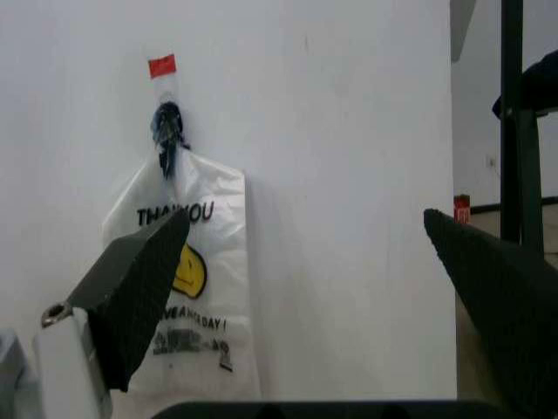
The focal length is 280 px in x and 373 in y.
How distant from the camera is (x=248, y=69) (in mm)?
516

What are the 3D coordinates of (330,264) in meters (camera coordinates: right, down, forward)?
(0.106, 0.079, 0.539)

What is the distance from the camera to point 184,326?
561 millimetres

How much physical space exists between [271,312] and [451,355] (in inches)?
13.97

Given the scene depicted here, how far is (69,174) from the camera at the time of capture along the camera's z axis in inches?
21.85

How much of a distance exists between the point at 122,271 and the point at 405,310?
1.842 ft

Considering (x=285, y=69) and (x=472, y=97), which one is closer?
(x=285, y=69)

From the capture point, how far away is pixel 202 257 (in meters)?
0.500

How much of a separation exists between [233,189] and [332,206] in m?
0.186

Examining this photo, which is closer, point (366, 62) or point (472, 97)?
point (366, 62)

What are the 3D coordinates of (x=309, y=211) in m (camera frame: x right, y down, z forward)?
(0.065, 0.003, 0.533)

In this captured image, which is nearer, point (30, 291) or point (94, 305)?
point (94, 305)

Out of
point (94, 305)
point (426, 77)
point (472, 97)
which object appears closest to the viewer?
point (94, 305)

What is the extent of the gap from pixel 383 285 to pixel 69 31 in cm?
69.4

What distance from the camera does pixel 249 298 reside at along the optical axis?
0.469 metres

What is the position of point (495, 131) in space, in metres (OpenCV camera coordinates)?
(1.591, -0.423, 2.016)

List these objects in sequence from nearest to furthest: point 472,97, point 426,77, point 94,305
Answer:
point 94,305, point 426,77, point 472,97

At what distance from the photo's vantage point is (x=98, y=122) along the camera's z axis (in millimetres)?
542

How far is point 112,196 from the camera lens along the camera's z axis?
553 millimetres

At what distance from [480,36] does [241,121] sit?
7.285ft

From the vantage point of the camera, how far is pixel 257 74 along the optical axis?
0.516 metres

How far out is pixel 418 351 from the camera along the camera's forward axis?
0.545 m

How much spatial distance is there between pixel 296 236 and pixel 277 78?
221 mm
